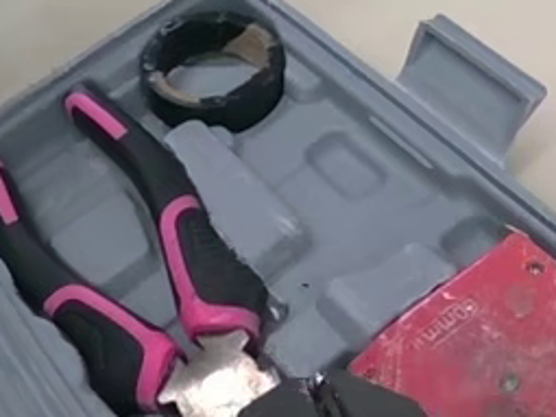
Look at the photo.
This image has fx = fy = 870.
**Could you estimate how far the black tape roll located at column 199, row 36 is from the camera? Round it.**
0.27 m.

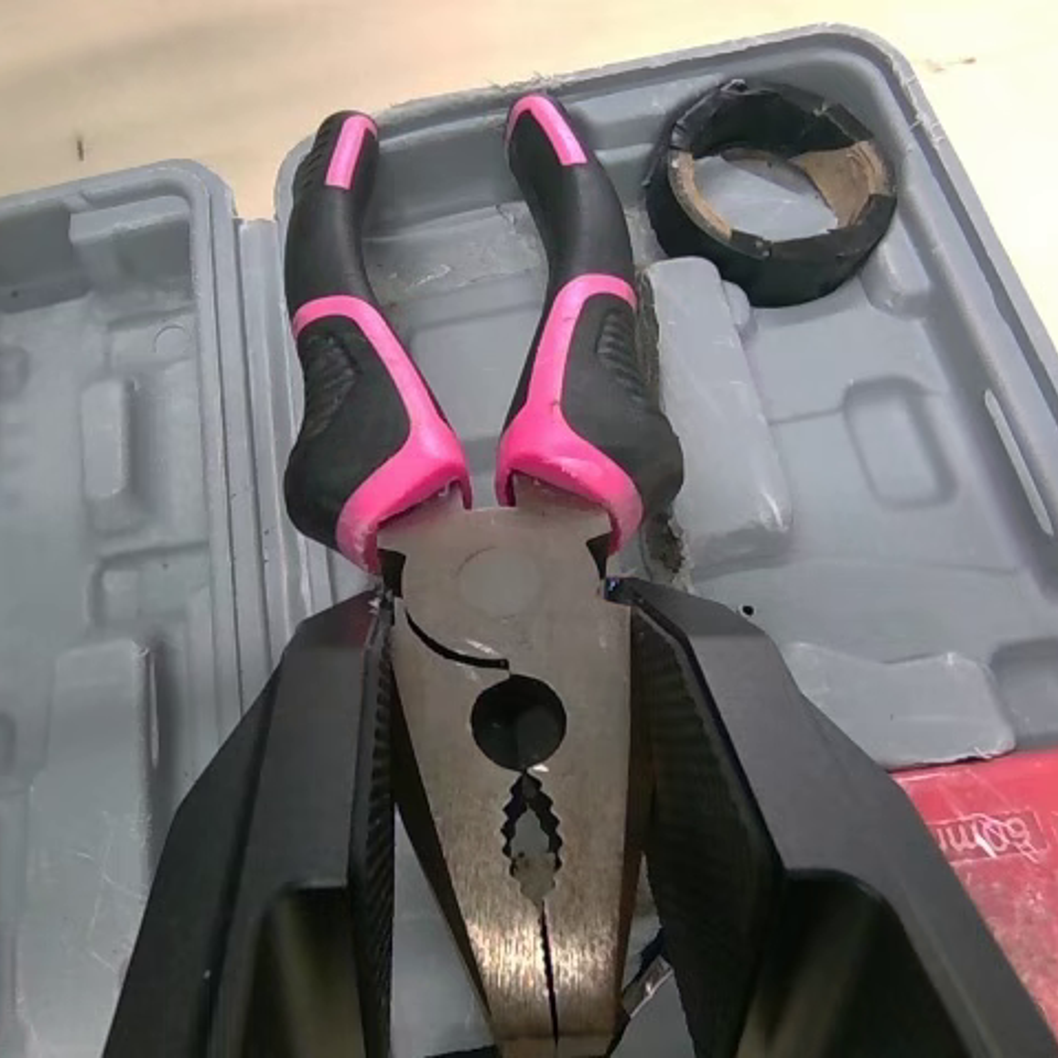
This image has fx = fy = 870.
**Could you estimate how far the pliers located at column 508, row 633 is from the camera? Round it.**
0.09 m.

